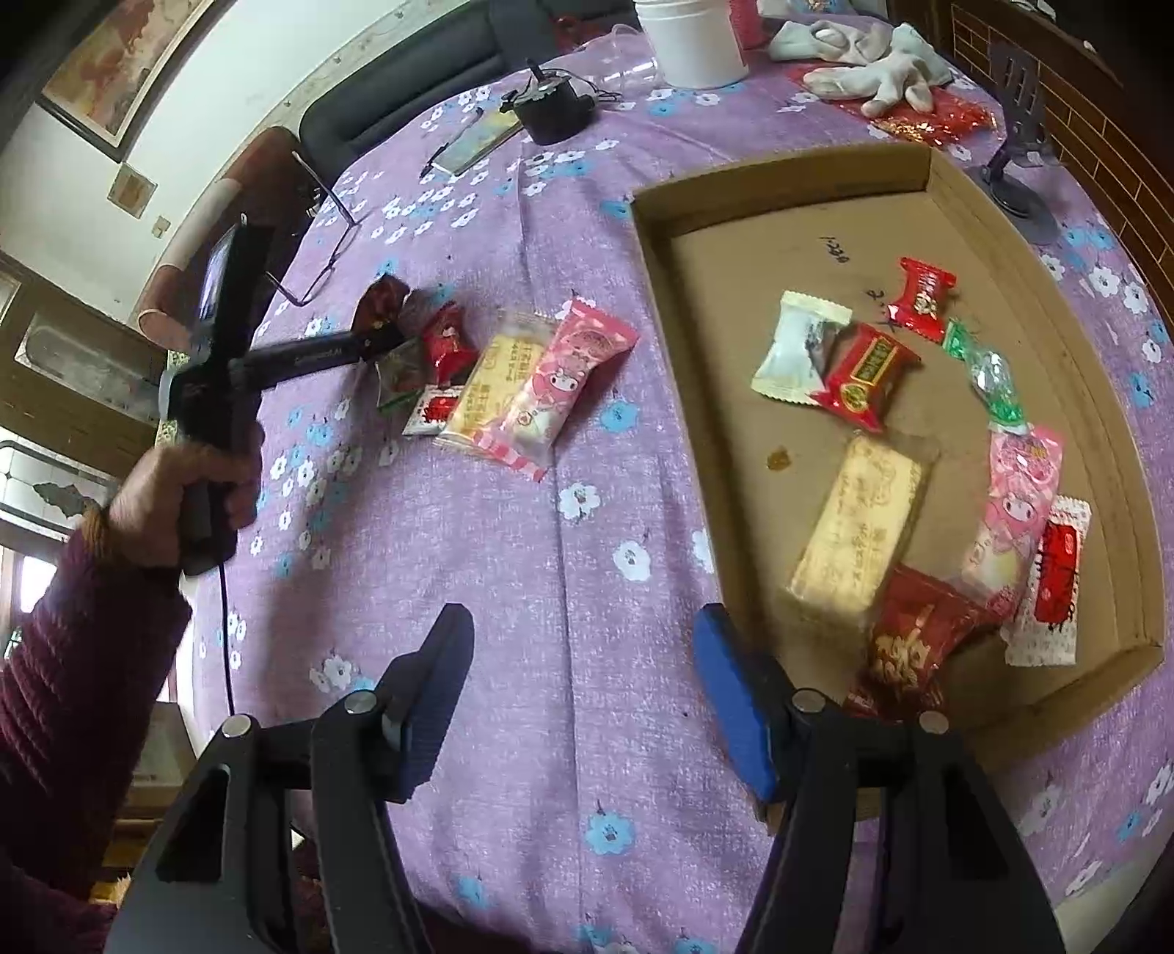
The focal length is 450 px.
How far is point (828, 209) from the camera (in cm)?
20.2
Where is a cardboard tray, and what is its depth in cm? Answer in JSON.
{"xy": [731, 236], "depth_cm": 22.2}
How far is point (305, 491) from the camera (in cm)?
31.3
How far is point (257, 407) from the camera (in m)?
0.209
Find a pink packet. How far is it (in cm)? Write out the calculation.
Location: (588, 336)
Edge pixels: (504, 462), (607, 313)
Apparent size = sqrt((607 - 504)^2 + (462 - 313)^2) = 181 px
True size: about 9.6 cm
Distance = focal length * true size / apparent size = 450 * 9.6 / 181 = 23.9 cm
